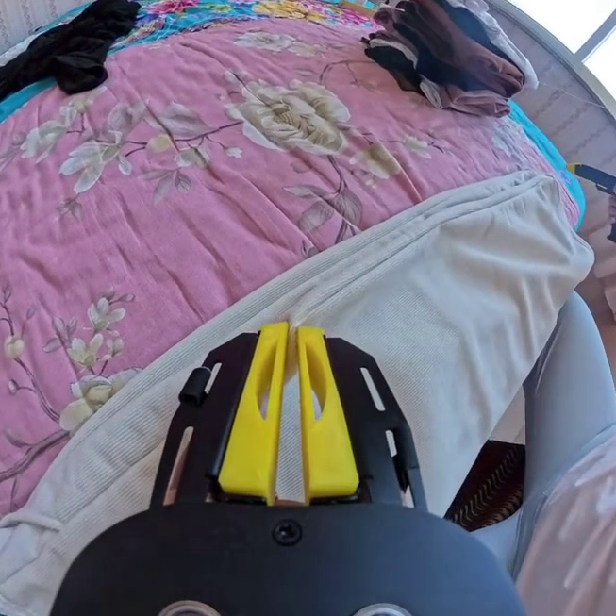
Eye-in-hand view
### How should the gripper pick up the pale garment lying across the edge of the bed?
Pinch a fold of the fabric gently and lift slowly so it doesn't stretch or drag the bedding along.

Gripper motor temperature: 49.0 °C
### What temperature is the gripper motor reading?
49.0 °C

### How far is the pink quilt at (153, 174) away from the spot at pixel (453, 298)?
About 0.346 m.

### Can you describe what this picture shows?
A black gripper with yellow fingers is over a pale garment spread on a bed with a pink floral cover, with dark clothes lying further back and a person standing at the right.

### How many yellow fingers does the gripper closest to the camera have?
Two

